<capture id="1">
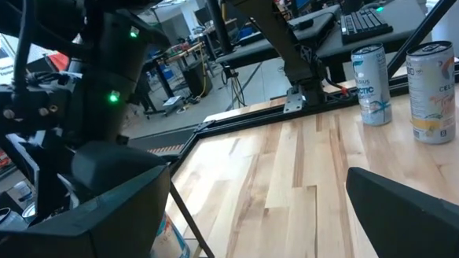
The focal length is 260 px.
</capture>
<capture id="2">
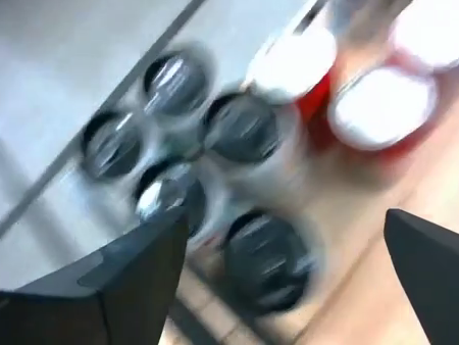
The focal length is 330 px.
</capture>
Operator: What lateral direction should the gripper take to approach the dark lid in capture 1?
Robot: right
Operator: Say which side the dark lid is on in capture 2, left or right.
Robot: left
